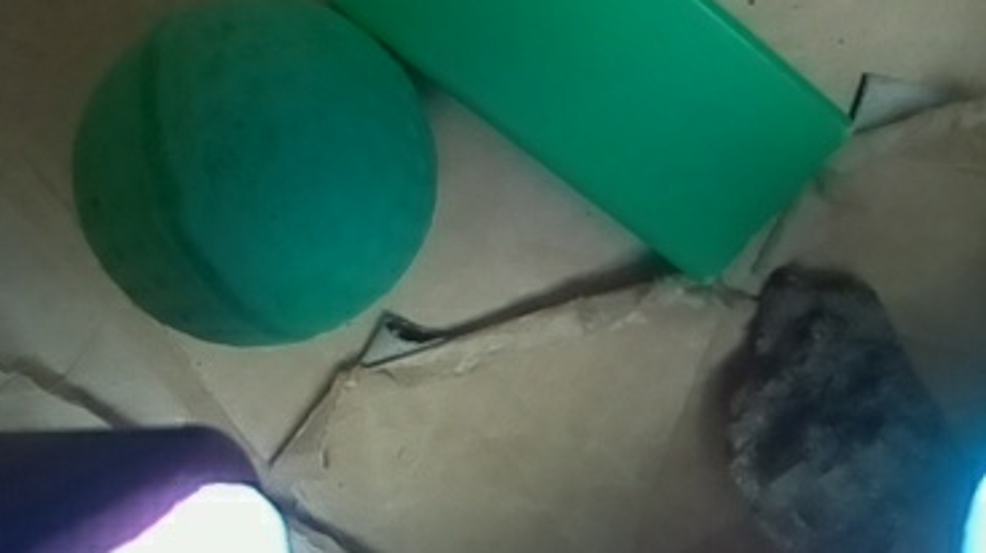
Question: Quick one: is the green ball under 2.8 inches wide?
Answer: yep

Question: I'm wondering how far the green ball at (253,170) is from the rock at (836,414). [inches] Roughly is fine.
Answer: 3

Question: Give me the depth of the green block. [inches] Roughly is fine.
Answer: 4

